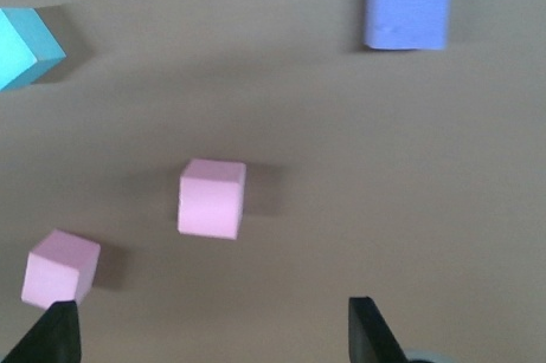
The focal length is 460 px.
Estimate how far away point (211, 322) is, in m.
0.57
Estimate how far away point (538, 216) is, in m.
0.49
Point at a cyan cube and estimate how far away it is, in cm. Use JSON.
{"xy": [12, 47], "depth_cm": 44.3}
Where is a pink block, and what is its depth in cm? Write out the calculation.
Pixel: (212, 186)
Opposite edges: (207, 236), (214, 161)
Apparent span = sqrt((214 - 207)^2 + (236 - 161)^2) = 75 px
Actual span: about 8.0 cm
Depth = focal length * actual span / apparent span = 460 * 8.0 / 75 = 49.1 cm
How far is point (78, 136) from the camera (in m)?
0.53
